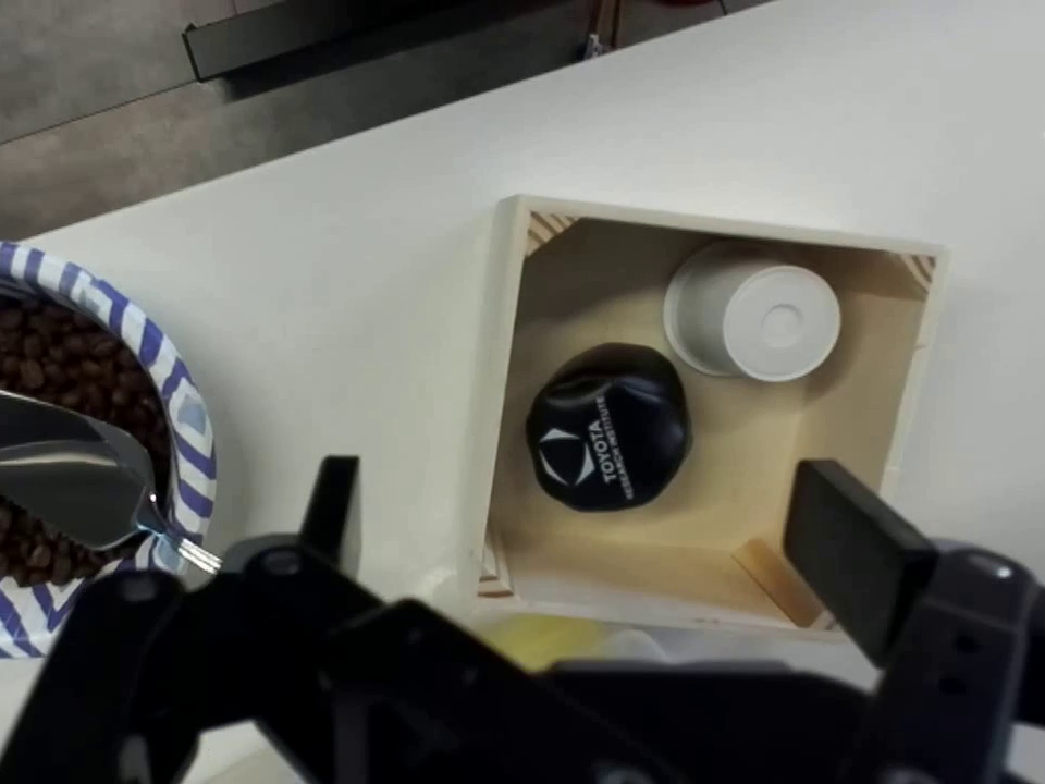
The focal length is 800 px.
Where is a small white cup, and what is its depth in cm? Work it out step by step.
Pixel: (752, 319)
Opposite edges: (665, 301), (839, 321)
Span in the image = sqrt((839 - 665)**2 + (321 - 301)**2) = 175 px
Actual span ~ 5.9 cm
Distance from the camera = focal length * actual span / span in the image = 800 * 5.9 / 175 = 27.0 cm
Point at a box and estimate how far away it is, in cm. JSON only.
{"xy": [671, 562], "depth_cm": 31.0}
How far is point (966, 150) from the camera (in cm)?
29.2
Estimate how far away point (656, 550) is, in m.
0.317
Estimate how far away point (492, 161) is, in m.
0.291
